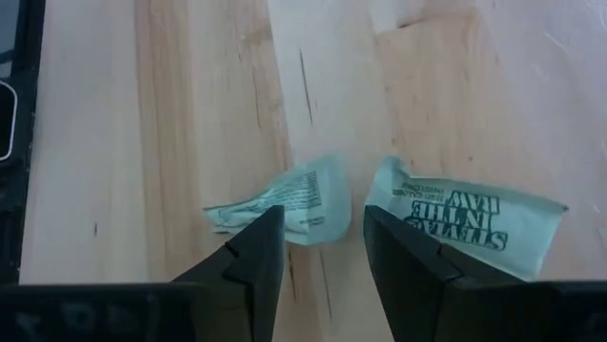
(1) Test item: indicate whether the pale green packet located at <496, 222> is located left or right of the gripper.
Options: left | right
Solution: right
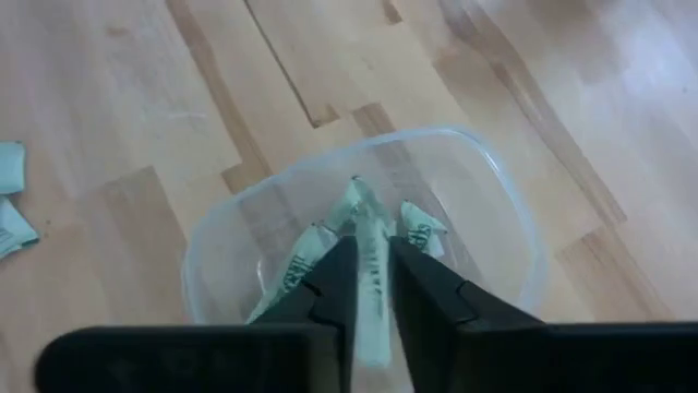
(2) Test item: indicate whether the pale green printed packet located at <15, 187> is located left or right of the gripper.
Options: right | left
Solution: left
